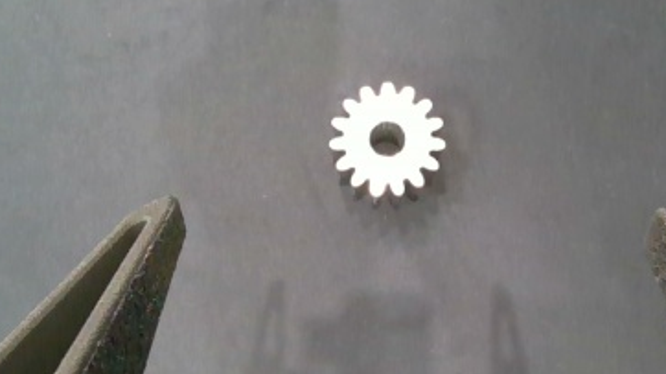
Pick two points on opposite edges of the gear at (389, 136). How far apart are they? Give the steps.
Actual size ≈ 4.6 cm
Edge pixels: (354, 187), (414, 101)
Size in pixels = √((414 - 354)² + (187 - 101)²) = 105 px
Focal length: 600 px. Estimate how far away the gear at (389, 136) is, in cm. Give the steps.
Depth = focal length · actual size / size in pixels = 600 · 4.6 / 105 = 26.3 cm
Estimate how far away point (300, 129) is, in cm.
29.1
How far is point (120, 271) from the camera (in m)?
0.099
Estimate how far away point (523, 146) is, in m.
0.292
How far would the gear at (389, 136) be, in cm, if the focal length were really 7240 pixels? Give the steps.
Depth = focal length · actual size / size in pixels = 7240 · 4.6 / 105 = 317.2 cm
